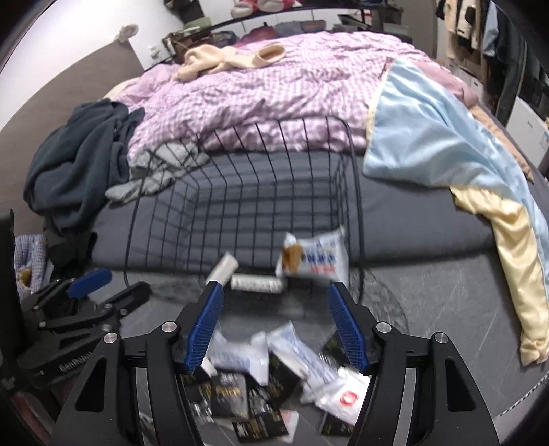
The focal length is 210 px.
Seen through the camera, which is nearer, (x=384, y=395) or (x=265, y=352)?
(x=384, y=395)

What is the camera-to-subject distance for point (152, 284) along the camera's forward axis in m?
0.318

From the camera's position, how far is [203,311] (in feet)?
0.280

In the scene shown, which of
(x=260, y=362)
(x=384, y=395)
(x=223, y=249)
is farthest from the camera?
(x=223, y=249)

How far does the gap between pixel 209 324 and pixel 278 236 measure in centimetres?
22.2

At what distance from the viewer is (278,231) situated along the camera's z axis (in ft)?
1.007

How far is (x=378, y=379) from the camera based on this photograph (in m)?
0.047

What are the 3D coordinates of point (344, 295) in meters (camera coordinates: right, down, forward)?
(0.035, 0.031, 0.096)

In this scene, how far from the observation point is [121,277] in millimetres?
334

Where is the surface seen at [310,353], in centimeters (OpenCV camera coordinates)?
(4.5, 14.6, 22.1)

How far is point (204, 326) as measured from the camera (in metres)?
0.081

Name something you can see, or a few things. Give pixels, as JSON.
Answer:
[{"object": "white snack bag", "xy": [314, 257]}, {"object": "black wire basket", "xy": [240, 192]}, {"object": "grey floor", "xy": [446, 309]}, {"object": "bed", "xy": [275, 86]}]

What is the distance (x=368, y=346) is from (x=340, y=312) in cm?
2.7

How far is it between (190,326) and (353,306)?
0.071m

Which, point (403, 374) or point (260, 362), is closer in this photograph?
point (403, 374)

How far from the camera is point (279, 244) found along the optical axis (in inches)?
11.72

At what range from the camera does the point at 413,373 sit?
7.10 inches
